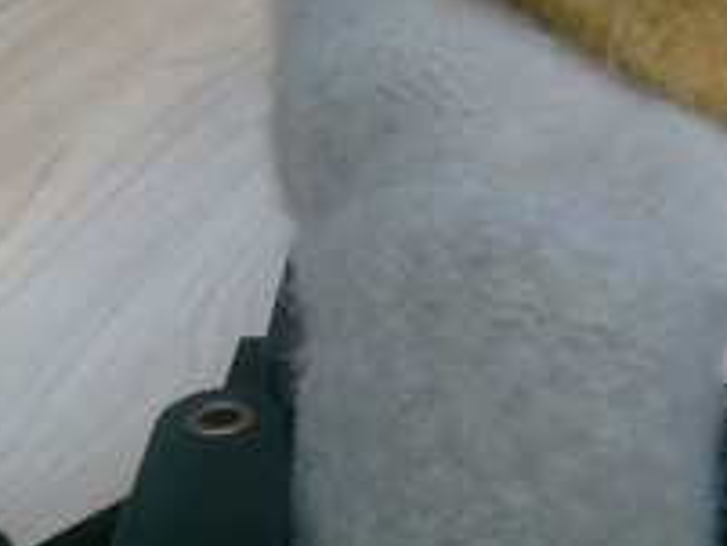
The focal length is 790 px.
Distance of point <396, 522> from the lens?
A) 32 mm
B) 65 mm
B
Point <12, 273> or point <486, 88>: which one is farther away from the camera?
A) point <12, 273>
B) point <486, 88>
A
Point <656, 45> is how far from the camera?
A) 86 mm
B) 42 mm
A
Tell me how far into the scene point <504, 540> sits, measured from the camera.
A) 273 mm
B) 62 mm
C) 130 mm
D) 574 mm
B
